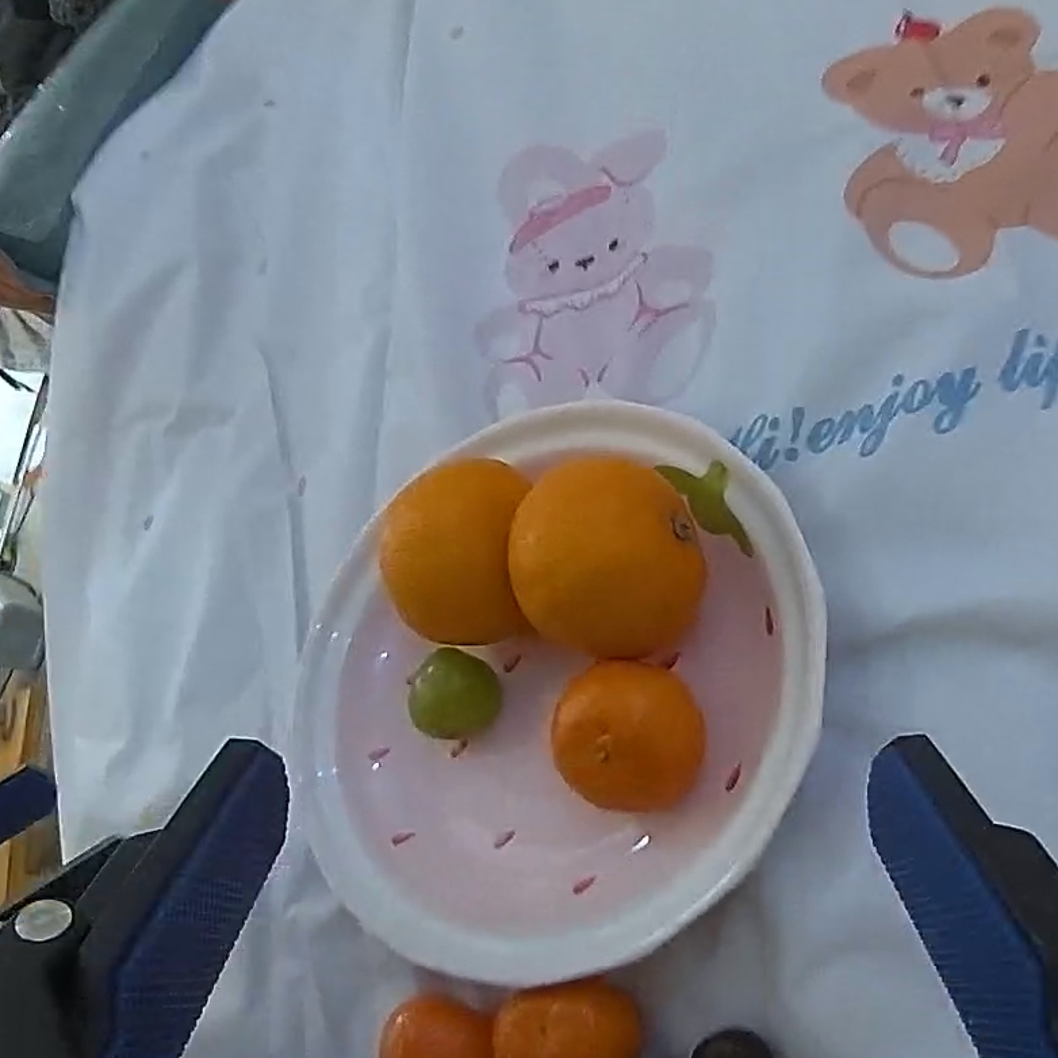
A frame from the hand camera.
Depth estimate for the white plate, please.
20.5cm
Would a 5cm slot accommodate the green fruit widthwise?
yes
What's the 3D distance the green fruit seen at (456, 690) to the small mandarin seen at (628, 735)?
7.5cm
Tell me the distance from the viewpoint to the green fruit.
27.7cm
